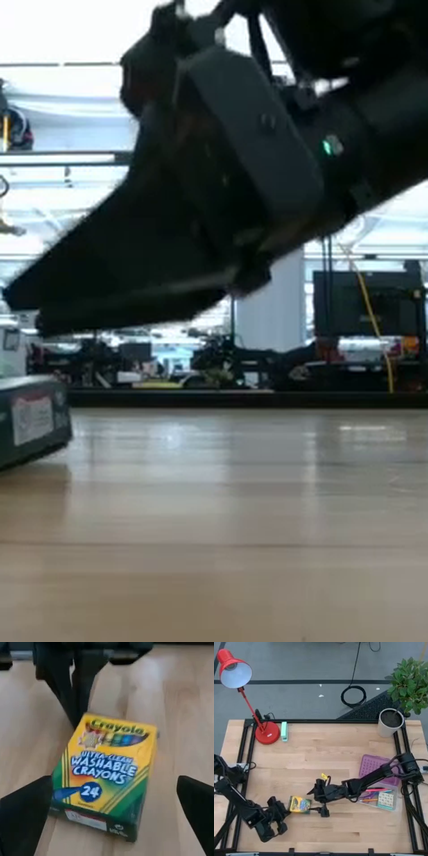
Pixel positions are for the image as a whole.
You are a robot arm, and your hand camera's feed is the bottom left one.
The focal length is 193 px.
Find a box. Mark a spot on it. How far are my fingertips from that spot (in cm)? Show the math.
Where the fingertips would meet: pixel (115, 782), depth ≈ 10.9 cm
Box: pixel (104, 776), depth ≈ 14.5 cm
Forward = object depth − fingertip depth = 14.5 − 10.9 = 3.6 cm
Right of the fingertips ≈ -0.4 cm
Down from the fingertips ≈ 0.1 cm
Total distance = √(forward² + right² + down²) = √(3.6² + (-0.4)² + 0.1²) = 3.6 cm
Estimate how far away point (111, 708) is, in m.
0.241
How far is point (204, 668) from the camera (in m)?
0.295
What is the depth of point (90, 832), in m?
0.146
